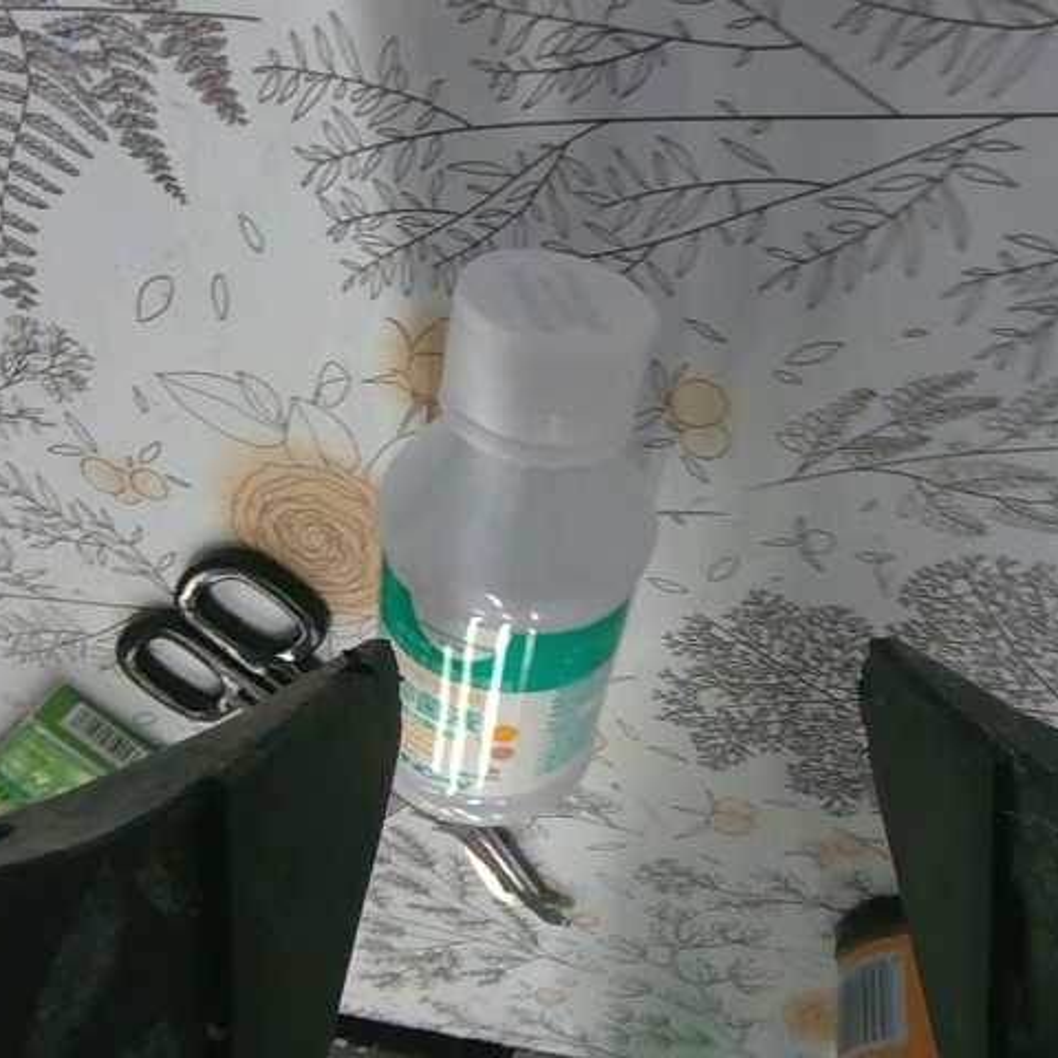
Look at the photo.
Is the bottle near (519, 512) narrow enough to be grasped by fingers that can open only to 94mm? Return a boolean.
true
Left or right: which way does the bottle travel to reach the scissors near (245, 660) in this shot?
left
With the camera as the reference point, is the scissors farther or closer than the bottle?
farther
